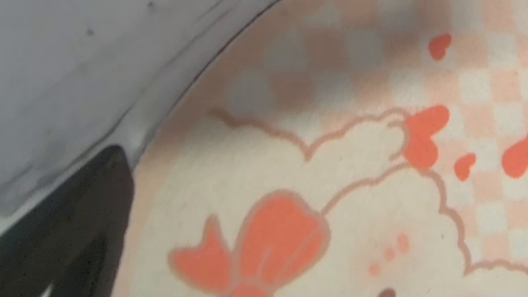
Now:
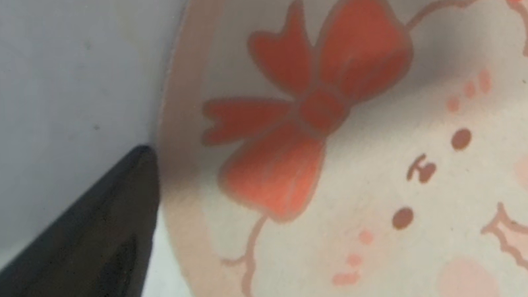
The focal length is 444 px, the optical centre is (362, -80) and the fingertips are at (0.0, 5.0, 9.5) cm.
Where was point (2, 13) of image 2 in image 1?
out of view
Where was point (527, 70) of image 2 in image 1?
[444, 225]
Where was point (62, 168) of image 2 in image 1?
out of view
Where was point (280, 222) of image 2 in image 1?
out of view
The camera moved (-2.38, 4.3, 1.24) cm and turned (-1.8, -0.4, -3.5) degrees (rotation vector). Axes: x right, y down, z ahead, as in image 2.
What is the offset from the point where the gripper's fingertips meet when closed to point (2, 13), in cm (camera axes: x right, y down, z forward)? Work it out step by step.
Match in image 1: out of view, so can't triangulate
Estimated depth ~ 8.2 cm
Right of the camera = (x - centre x) * depth / focal length = (2 - 362) * 8.2 / 444 = -6.6 cm
Down from the camera = (y - centre y) * depth / focal length = (13 - (-80)) * 8.2 / 444 = 1.7 cm
From the fingertips = (right, down, depth) - fingertips = (-6.6, 1.7, 8.2) - (0.0, 5.0, 9.5) = (-6.6, -3.3, -1.3) cm
Between the fingers? no
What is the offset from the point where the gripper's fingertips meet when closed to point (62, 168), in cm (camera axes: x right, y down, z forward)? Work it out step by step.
Match in image 1: out of view, so can't triangulate
Estimated depth ~ 8.9 cm
Right of the camera ~ -6.1 cm
Down from the camera ~ 4.7 cm
From the fingertips = (right, down, depth) - fingertips = (-6.1, 4.7, 8.9) - (0.0, 5.0, 9.5) = (-6.1, -0.3, -0.6) cm
Between the fingers? no
